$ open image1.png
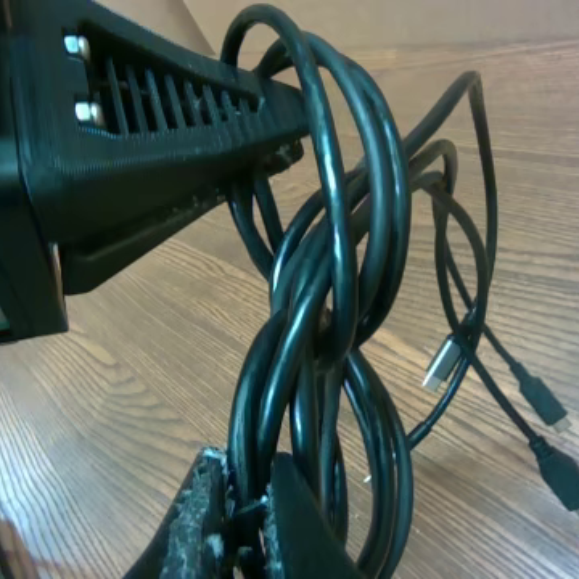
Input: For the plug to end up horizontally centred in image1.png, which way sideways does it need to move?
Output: Left.
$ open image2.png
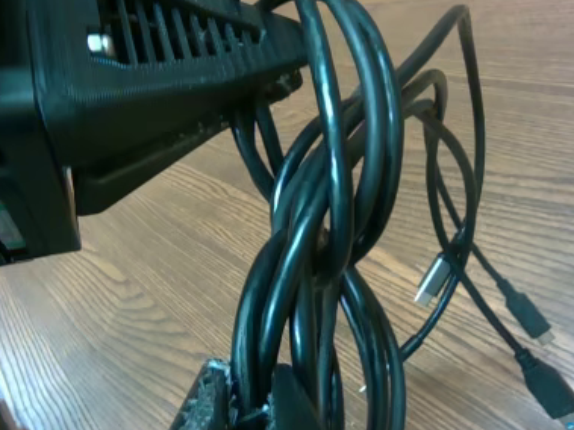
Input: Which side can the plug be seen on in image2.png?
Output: Right.
